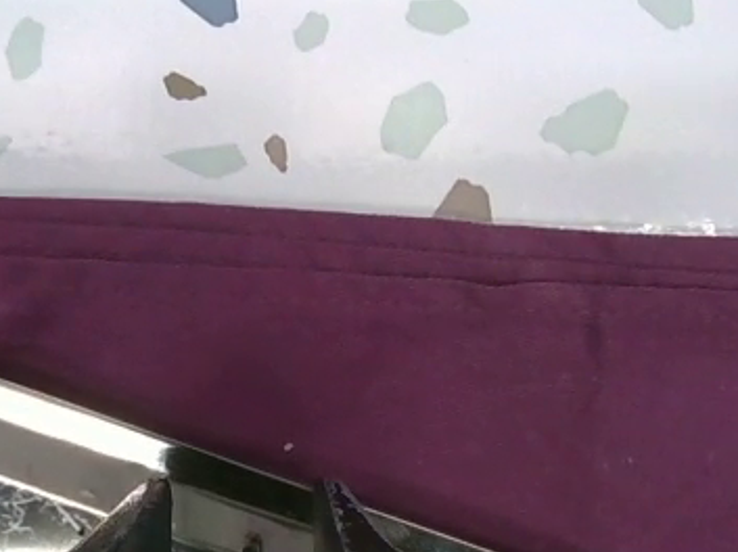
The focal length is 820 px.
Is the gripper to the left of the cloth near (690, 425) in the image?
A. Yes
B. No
A. Yes
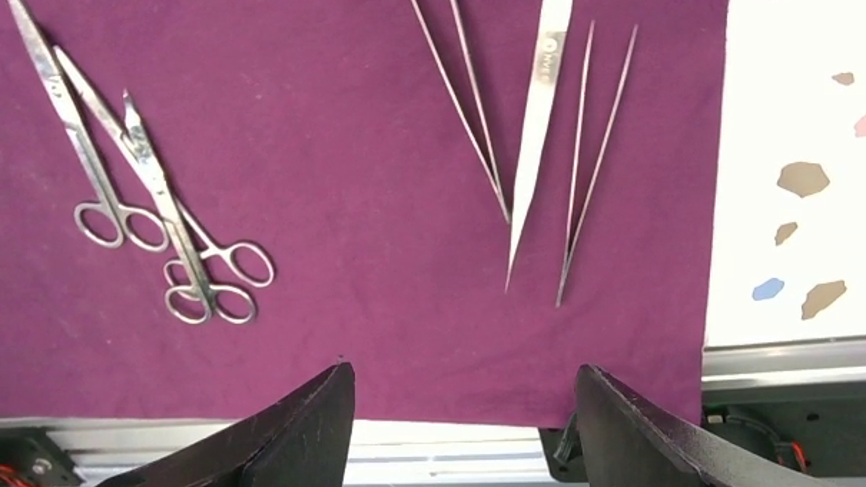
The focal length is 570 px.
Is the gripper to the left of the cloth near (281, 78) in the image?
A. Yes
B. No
B. No
